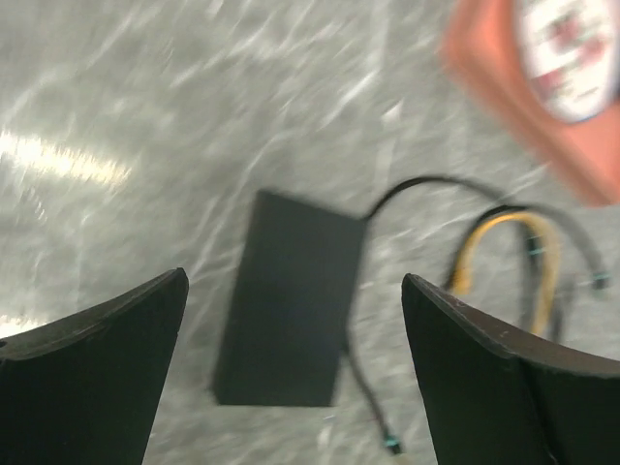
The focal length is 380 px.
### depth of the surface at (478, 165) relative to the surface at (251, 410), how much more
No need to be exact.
Roughly 4 inches

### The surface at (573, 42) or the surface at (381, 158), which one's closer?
The surface at (381, 158)

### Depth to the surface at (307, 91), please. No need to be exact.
Roughly 12 inches

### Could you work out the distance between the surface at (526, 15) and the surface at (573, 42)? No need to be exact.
Roughly 4 inches

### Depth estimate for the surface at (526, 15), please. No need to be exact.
Roughly 15 inches

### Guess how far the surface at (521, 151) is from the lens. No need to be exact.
Roughly 18 inches

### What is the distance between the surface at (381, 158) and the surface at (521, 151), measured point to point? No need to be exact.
Roughly 8 inches

